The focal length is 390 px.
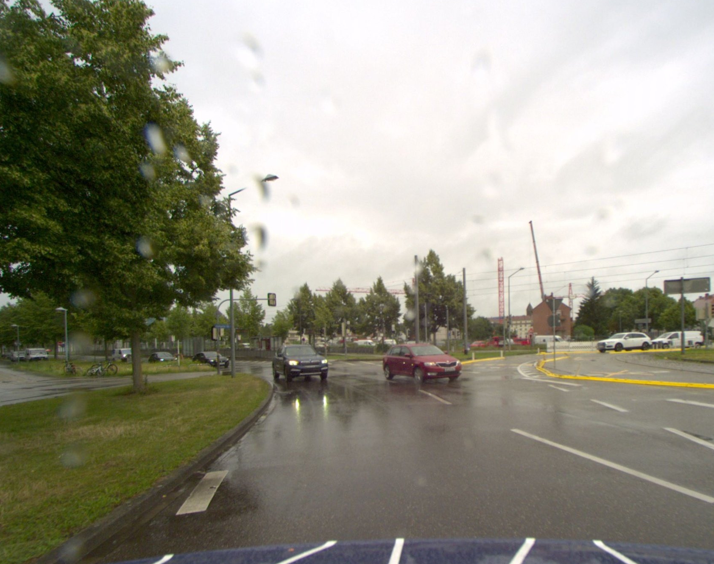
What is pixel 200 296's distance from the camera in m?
15.0

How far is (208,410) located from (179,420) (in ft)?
3.38

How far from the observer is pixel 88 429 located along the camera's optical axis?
8967mm

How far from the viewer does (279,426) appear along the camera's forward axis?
7.82 metres

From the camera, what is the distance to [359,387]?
1452 cm

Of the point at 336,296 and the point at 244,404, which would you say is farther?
the point at 336,296

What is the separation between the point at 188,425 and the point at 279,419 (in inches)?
71.2

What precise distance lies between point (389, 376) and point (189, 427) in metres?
9.12

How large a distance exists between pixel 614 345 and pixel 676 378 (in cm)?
2353

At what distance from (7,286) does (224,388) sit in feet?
26.9

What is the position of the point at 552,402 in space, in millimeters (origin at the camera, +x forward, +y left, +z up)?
(8343, -4634, -2817)

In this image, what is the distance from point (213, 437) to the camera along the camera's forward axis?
6.78 meters

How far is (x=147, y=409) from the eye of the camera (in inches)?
452

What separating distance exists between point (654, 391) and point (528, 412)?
15.1 feet

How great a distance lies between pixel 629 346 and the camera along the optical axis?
1191 inches

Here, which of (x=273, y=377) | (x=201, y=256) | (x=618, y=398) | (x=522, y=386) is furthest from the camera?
(x=273, y=377)

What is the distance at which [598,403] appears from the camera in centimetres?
781

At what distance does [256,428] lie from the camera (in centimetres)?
785

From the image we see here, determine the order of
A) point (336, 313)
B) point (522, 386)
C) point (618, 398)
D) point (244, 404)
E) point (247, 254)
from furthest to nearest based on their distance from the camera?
point (336, 313) > point (247, 254) > point (522, 386) > point (244, 404) > point (618, 398)

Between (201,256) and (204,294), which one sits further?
(204,294)

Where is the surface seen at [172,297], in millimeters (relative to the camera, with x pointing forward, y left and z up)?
(16251, 7149, -726)

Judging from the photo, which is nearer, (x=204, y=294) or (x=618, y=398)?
(x=618, y=398)

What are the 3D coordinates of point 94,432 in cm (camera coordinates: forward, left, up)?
(857, 559, -327)
